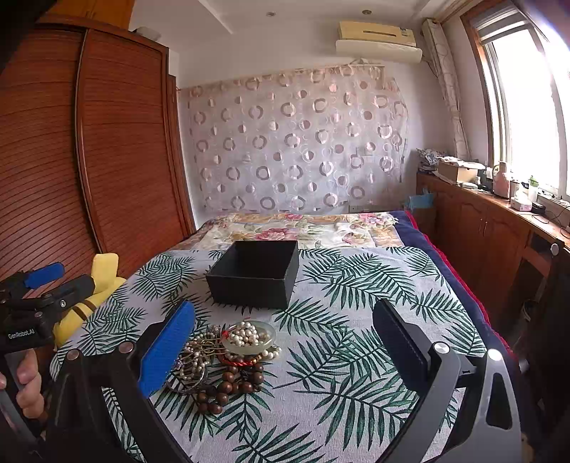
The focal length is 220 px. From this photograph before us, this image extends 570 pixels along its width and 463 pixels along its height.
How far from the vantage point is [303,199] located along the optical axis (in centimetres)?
221.9

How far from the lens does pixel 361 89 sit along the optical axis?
166.1 centimetres

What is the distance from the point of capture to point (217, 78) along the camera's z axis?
178.8 centimetres

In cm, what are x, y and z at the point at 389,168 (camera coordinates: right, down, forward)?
(105.4, -71.6, 192.7)

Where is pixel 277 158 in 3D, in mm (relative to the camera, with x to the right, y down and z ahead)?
(-65, -815, 2085)

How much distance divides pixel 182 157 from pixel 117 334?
231.8cm

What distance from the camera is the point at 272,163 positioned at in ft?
6.925

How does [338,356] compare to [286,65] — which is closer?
[338,356]

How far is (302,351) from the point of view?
24.6 centimetres

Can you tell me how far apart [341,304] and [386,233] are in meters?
1.005

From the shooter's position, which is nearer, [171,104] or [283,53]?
[171,104]

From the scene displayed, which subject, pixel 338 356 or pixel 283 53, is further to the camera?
pixel 283 53

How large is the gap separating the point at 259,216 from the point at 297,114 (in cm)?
112.0

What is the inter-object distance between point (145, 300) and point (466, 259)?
5.741 ft

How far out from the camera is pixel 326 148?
1.981 metres

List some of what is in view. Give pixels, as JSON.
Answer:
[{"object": "open black box", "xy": [255, 272]}]

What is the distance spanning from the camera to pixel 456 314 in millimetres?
239

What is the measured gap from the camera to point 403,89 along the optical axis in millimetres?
1570
